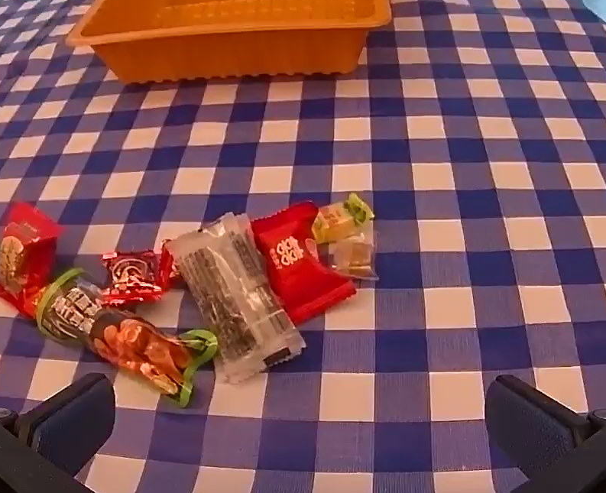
1. distance from camera to the point at (507, 269)? [m]
Roughly 0.327 meters.
2. Please report the distance between the lens and the point at (164, 45). [m]
It's 0.446 meters away.
3. The point at (107, 219) is how far from the camera? [m]
The camera is 0.388 meters from the point at (107, 219).
4. From where this photo was taken, how far away is the point at (245, 345)? [m]
Estimated at 0.293 meters.
5. what's the real distance the point at (390, 465) to the point at (150, 202)
[m]
Around 0.246 meters.
